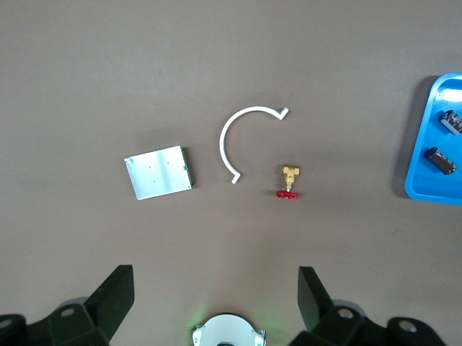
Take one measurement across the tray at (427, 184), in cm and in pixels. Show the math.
Real span: about 24.5 cm
Opposite edges: (433, 84), (433, 201)
Apparent span = 201 - 84 = 117 px
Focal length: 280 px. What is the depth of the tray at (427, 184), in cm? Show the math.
Distance from the camera = focal length * real span / apparent span = 280 * 24.5 / 117 = 58.6 cm
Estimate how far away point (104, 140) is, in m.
0.642
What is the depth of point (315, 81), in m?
0.587
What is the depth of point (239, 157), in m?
0.634
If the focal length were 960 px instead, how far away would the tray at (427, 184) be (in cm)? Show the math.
Distance from the camera = focal length * real span / apparent span = 960 * 24.5 / 117 = 201.0 cm
